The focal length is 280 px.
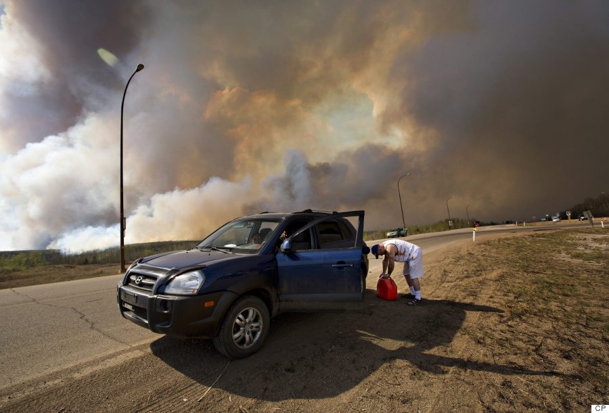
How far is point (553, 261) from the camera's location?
32.5 ft

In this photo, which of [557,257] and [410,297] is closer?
[410,297]

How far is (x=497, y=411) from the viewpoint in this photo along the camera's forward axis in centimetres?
242

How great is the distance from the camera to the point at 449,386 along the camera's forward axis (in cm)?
279

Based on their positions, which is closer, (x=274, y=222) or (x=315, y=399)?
(x=315, y=399)

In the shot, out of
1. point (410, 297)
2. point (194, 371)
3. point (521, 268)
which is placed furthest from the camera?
point (521, 268)

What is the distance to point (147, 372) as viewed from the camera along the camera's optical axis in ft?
10.2

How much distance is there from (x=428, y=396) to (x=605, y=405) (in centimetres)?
152

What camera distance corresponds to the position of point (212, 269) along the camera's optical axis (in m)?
3.25

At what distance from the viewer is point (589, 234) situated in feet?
58.0

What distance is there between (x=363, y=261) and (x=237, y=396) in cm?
319

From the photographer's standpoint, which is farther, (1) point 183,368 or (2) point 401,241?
(2) point 401,241

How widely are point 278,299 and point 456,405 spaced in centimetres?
223

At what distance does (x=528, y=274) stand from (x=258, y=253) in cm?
818

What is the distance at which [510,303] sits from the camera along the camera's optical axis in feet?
17.8

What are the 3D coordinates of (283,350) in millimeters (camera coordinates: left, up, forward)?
(273, -1848, 3594)

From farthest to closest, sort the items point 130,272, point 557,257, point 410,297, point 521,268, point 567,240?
point 567,240 > point 557,257 > point 521,268 > point 410,297 > point 130,272

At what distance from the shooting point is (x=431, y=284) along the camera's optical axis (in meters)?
7.36

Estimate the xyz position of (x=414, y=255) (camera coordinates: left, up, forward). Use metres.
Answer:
(-2.30, -1.03, 5.87)

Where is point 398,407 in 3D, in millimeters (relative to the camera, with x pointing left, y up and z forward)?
(-838, -1791, 2490)

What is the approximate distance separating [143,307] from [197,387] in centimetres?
107

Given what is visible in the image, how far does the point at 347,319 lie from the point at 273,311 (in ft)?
5.41

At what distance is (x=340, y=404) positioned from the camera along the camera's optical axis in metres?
2.54
